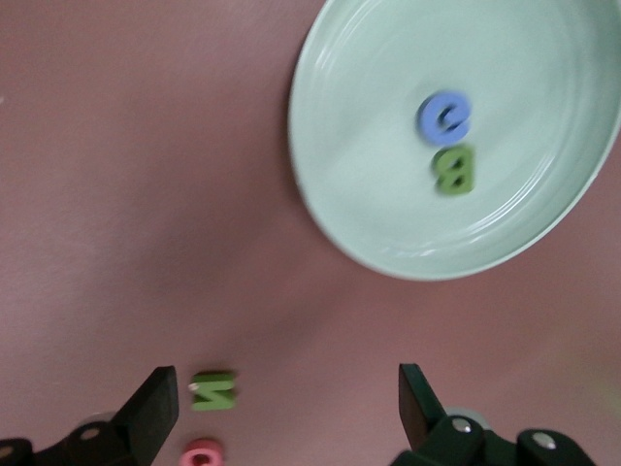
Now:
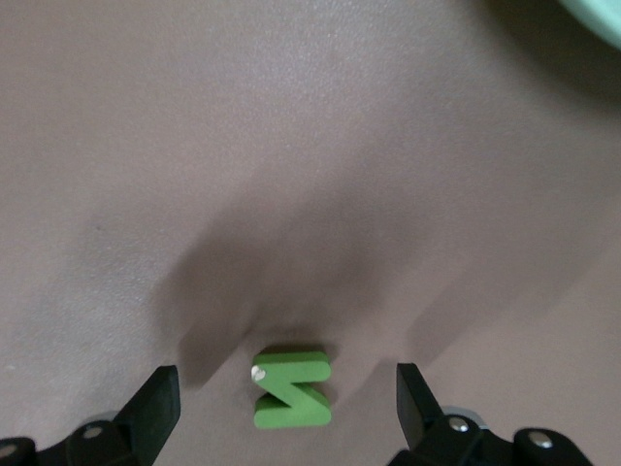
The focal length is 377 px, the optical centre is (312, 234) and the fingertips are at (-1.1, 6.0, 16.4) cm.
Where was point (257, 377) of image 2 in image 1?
[193, 388]
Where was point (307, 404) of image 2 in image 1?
[220, 399]
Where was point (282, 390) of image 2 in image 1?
[207, 394]
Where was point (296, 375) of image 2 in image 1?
[214, 387]
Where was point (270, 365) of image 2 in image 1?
[200, 383]
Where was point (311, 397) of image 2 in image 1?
[223, 396]
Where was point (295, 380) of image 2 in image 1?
[214, 389]
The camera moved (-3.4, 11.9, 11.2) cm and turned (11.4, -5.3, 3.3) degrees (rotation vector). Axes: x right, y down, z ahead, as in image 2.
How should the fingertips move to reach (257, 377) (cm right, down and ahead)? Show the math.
Same point in image 1: (193, 388)
Lens distortion: small
Without the rotation = (193, 388) rotated by (-11.4, 5.3, -3.3) degrees = (231, 486)
Shift in y = 486 - 377 = 109 px
Pixels from centre = 486 - 234 = 252 px
Depth = (focal length * move down - pixels from centre * move ahead) / shift = (377 * 11.9 - 252 * 11.2) / 109 = (4486.3 - 2822.4) / 109 = 1663.9 / 109 = 15.3 cm
Right of the camera = (x - centre x) * depth / focal length = (257 - 312) * 15.3 / 377 = -2.2 cm
Down from the camera = (y - centre y) * depth / focal length = (377 - 234) * 15.3 / 377 = 5.8 cm
From the fingertips = (right, down, depth) - fingertips = (-2.2, 5.8, 15.3) - (-1.1, 6.0, 16.4) = (-1.1, -0.2, -1.1) cm
Between the fingers? yes
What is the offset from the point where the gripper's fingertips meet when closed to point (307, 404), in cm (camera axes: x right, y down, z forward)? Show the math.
Same point in image 1: (220, 399)
Lens distortion: small
Without the rotation = (220, 399) rotated by (-11.4, 5.3, -3.3) degrees = (261, 499)
Shift in y = 499 - 404 = 95 px
Pixels from centre = 499 - 234 = 265 px
Depth = (focal length * move down - pixels from centre * move ahead) / shift = (377 * 11.9 - 265 * 11.2) / 95 = (4486.3 - 2968) / 95 = 1518.3 / 95 = 16.0 cm
Right of the camera = (x - centre x) * depth / focal length = (307 - 312) * 16.0 / 377 = -0.2 cm
Down from the camera = (y - centre y) * depth / focal length = (404 - 234) * 16.0 / 377 = 7.2 cm
From the fingertips = (right, down, depth) - fingertips = (-0.2, 7.2, 16.0) - (-1.1, 6.0, 16.4) = (0.9, 1.2, -0.4) cm
Between the fingers? maybe
